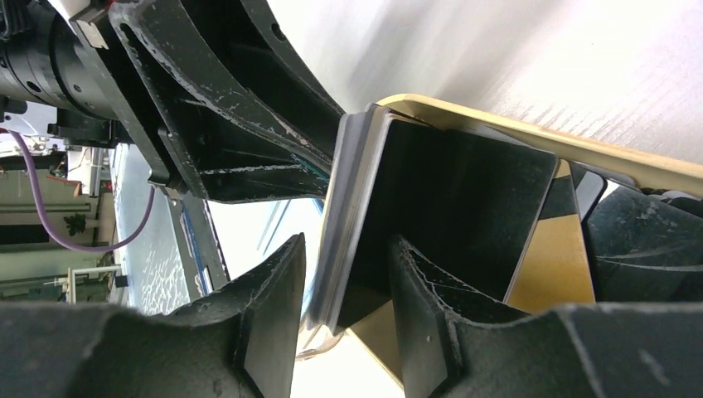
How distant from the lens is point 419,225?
0.142 metres

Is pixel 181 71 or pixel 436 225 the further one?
pixel 436 225

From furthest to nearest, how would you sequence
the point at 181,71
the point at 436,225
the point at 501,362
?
1. the point at 436,225
2. the point at 181,71
3. the point at 501,362

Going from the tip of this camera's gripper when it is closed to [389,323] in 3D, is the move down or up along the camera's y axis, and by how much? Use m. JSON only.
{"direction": "down", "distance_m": 0.035}

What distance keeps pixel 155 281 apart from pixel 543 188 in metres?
0.642

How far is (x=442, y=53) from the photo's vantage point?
16.9cm

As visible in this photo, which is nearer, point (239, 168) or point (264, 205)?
point (239, 168)

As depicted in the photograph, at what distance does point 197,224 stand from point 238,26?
0.336 metres

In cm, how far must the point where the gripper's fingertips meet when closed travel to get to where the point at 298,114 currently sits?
7.4

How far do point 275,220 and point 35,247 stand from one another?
5647 mm

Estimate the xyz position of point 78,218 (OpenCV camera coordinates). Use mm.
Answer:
(-3850, 259, 5038)

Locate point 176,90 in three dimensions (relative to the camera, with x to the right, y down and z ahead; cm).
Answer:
(-6.6, -4.2, 13.7)

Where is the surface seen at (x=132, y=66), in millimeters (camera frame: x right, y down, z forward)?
(-82, -51, 135)

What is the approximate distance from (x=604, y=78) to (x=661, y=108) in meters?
0.019

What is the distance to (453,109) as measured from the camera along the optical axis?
11.5cm

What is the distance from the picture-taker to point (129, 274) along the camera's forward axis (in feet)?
2.596

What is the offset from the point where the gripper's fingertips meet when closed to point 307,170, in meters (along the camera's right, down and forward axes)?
(-0.018, -0.031, 0.021)

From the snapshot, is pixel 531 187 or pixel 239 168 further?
pixel 239 168

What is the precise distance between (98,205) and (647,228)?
640.2cm

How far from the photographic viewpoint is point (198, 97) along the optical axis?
0.130 m

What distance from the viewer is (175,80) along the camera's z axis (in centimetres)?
13.5

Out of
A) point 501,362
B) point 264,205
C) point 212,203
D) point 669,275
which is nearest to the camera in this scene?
point 501,362

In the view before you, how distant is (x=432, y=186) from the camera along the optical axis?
138 millimetres

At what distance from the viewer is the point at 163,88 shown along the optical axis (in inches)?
5.19

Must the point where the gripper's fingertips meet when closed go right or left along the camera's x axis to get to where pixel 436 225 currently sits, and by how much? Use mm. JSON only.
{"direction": "right", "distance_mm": 36}

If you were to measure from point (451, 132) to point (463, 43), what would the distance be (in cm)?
5.1

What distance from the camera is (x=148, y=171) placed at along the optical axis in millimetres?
664
